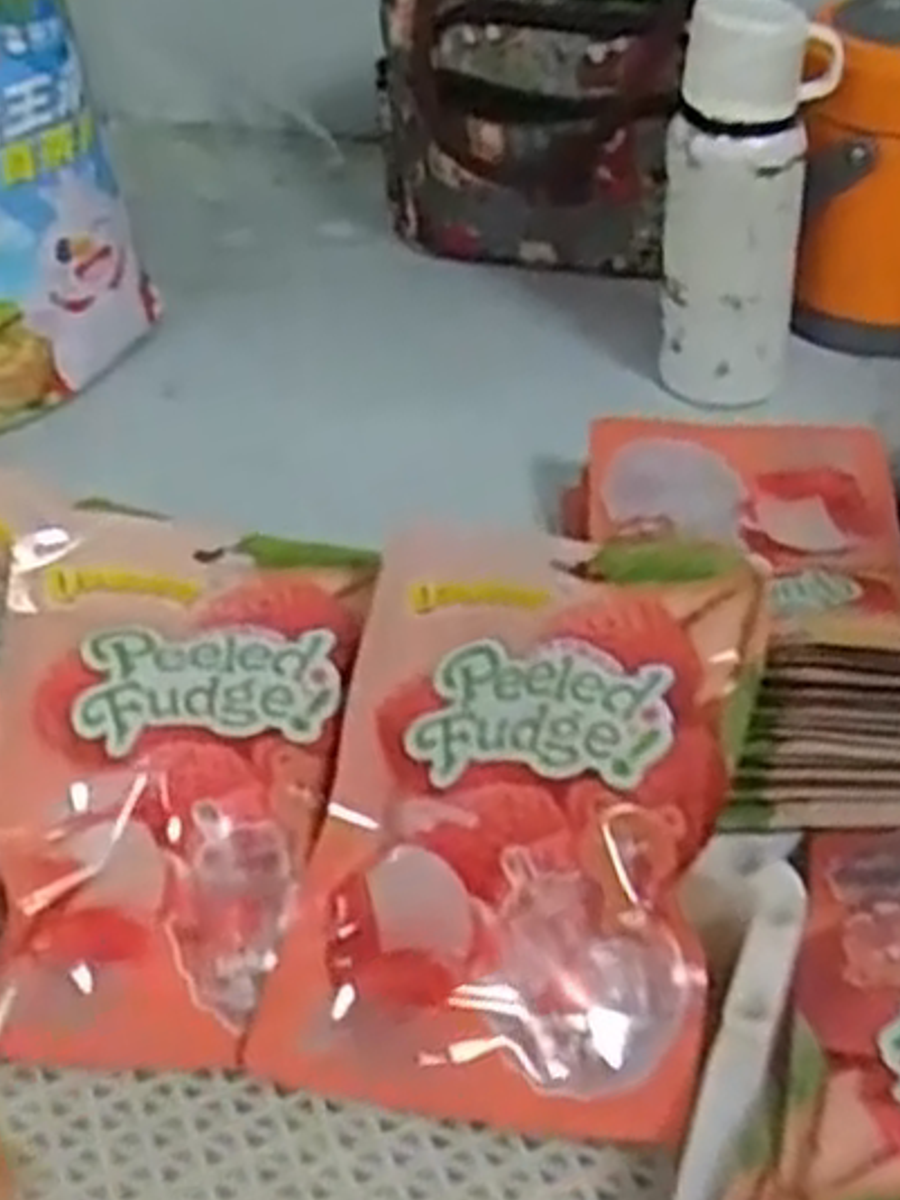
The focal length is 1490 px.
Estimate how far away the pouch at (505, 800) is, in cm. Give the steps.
Edges: (566, 543), (459, 1121)
Actual span ≈ 21.1 cm
Apparent span = √((566 - 459)² + (1121 - 543)²) = 588 px
Depth = focal length · actual span / apparent span = 1490 · 21.1 / 588 = 53.5 cm
